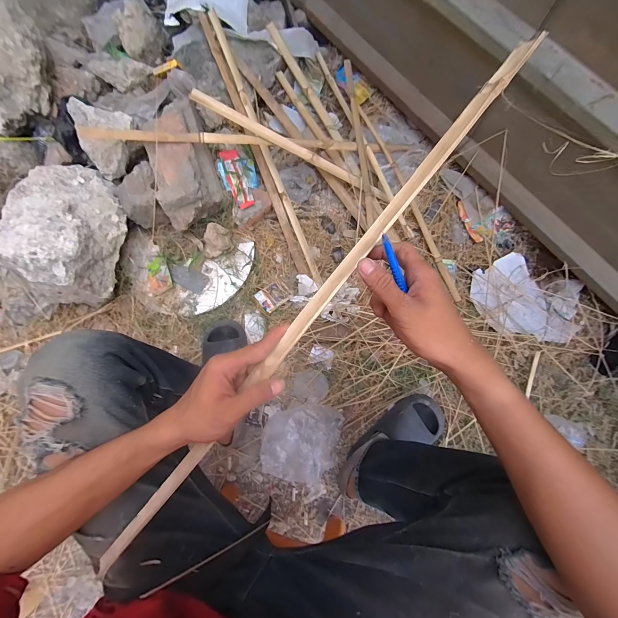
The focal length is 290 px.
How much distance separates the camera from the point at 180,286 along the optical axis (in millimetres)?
847

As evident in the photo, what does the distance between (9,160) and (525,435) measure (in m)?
1.253

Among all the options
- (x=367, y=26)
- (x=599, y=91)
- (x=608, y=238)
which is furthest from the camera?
(x=367, y=26)

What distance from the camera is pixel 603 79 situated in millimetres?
537

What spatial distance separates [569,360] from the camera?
30.95 inches

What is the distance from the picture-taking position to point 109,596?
0.395 m

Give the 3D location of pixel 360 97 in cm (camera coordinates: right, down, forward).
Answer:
(16.9, -69.3, 95.6)

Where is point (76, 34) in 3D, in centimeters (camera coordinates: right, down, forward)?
(-73.3, -86.4, 91.9)

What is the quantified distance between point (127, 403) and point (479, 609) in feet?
1.431

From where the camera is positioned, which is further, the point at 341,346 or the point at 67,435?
the point at 341,346

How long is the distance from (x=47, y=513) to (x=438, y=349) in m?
0.402

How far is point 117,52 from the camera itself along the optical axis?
0.933 m

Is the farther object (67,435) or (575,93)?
(575,93)

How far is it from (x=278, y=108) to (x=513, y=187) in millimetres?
714

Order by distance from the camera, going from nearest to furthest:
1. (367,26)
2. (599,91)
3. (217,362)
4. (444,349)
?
(444,349)
(217,362)
(599,91)
(367,26)

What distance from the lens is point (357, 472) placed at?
2.103 ft

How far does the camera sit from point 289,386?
0.808 meters

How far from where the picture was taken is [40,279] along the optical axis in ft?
2.110

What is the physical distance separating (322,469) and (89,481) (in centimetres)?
56.7

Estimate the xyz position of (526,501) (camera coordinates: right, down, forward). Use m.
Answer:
(0.193, 0.171, 0.259)

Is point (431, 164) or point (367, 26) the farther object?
point (367, 26)

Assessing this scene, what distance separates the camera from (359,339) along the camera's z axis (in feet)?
2.543

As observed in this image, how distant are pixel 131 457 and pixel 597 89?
0.951 m
